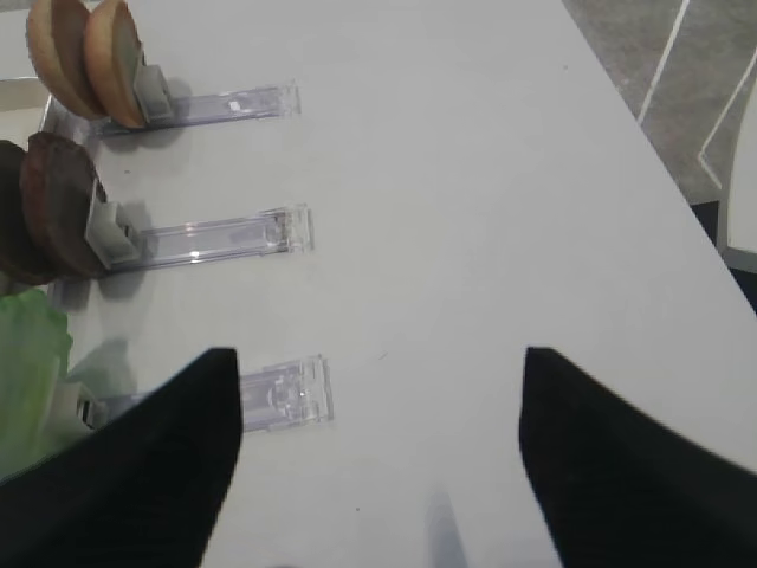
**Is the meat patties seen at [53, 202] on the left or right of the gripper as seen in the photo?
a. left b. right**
a. left

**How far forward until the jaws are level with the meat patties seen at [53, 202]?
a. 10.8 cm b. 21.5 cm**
b. 21.5 cm

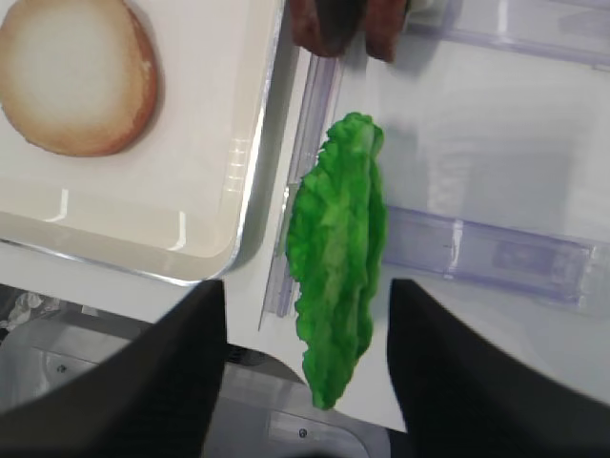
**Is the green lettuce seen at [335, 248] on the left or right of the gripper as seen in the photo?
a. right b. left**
a. right

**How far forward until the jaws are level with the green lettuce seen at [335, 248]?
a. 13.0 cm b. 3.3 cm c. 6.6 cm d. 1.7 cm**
c. 6.6 cm

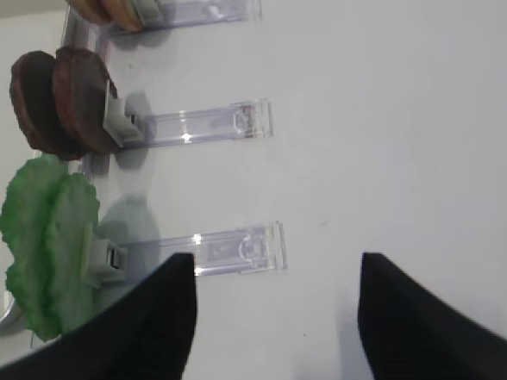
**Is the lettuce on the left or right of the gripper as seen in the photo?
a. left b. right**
a. left

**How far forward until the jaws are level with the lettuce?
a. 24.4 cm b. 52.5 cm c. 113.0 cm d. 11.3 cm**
d. 11.3 cm

